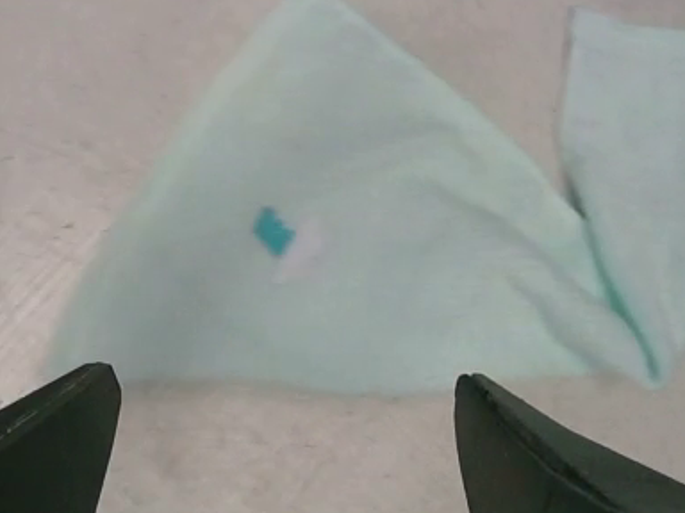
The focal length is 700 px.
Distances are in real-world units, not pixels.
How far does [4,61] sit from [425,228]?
21.7cm

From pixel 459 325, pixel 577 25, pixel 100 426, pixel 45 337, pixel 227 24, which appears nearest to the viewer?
pixel 100 426

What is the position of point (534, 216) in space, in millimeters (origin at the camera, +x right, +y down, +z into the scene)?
(105, -22, 393)

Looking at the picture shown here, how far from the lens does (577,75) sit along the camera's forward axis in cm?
40.8

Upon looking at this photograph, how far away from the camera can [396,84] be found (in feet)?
1.221

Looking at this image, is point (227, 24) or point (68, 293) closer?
point (68, 293)

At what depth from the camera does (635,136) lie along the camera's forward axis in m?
0.418

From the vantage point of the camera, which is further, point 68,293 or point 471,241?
point 471,241

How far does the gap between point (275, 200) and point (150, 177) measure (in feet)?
0.200

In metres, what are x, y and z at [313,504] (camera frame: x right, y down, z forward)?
(-0.015, 0.124, 0.343)

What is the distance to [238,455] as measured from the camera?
33.2 centimetres

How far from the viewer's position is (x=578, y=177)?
0.403 metres

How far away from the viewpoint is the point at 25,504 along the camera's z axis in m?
0.099

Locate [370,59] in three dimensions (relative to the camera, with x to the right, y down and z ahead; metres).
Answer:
(0.014, -0.101, 0.369)

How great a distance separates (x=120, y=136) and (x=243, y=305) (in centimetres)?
9.8

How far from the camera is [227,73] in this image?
34.5 centimetres

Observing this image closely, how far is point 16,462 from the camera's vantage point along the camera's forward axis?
3.81 inches

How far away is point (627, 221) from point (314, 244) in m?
0.187

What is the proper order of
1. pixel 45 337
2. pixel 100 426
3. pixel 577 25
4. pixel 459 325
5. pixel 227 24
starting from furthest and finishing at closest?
1. pixel 577 25
2. pixel 459 325
3. pixel 227 24
4. pixel 45 337
5. pixel 100 426

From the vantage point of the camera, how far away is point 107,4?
329mm

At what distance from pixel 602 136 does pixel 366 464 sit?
8.96 inches

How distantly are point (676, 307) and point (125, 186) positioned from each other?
12.52 inches
